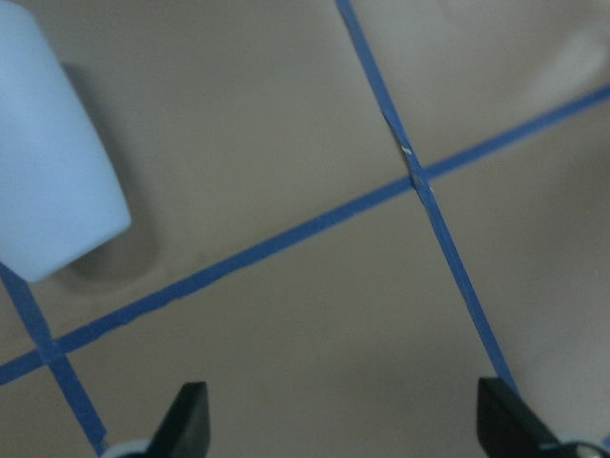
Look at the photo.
Can you tell how far the point at column 253, row 191 is from the camera?
[A] 0.07 meters [B] 0.28 meters [C] 0.14 meters [D] 0.04 meters
Answer:
B
Which of the point at column 509, row 248 and the point at column 90, row 393 is at the greater distance from the camera?
[A] the point at column 509, row 248 [B] the point at column 90, row 393
Answer:
A
Tell me the distance from the viewpoint to the point at column 319, row 378.
[A] 0.15 meters [B] 0.08 meters [C] 0.28 meters
Answer:
C
Calculate the distance from the point at column 253, row 191 to the point at column 90, row 393.
[A] 0.15 meters [B] 0.28 meters [C] 0.08 meters
Answer:
A
As seen in the photo, which lies farther from the camera: the point at column 550, row 276 or the point at column 272, row 197?
[A] the point at column 550, row 276 [B] the point at column 272, row 197
Answer:
A
What is the depth value of the point at column 537, row 308?
[A] 0.10 meters [B] 0.33 meters [C] 0.18 meters
Answer:
B
What's the spatial distance between the point at column 319, row 378 and the point at column 272, row 197?
[A] 0.21 meters [B] 0.12 meters [C] 0.07 meters
Answer:
B
